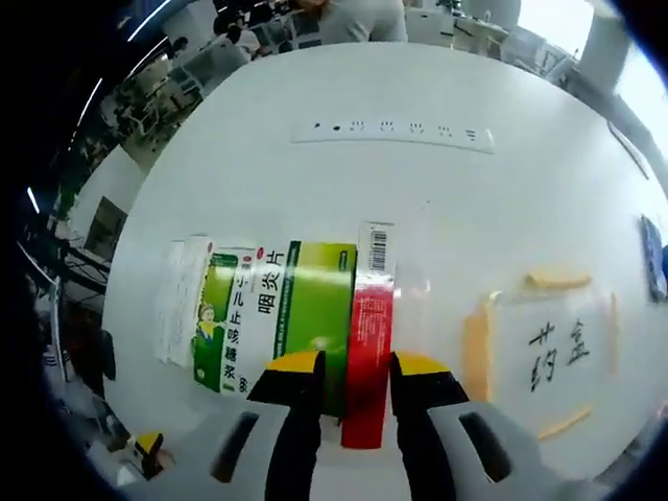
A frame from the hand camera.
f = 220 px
Okay, pixel (307, 350) versus pixel (479, 228): which one's closer to the camera?
pixel (307, 350)
Which object, pixel (488, 205) or pixel (231, 301), has more distance to the camera?
pixel (488, 205)
How far from pixel (200, 114) is pixel (482, 173)?
0.677 metres
Estimate how far from the lens pixel (482, 173) is.
0.237 metres
How far does the camera sit from pixel (309, 194)?
0.243 metres
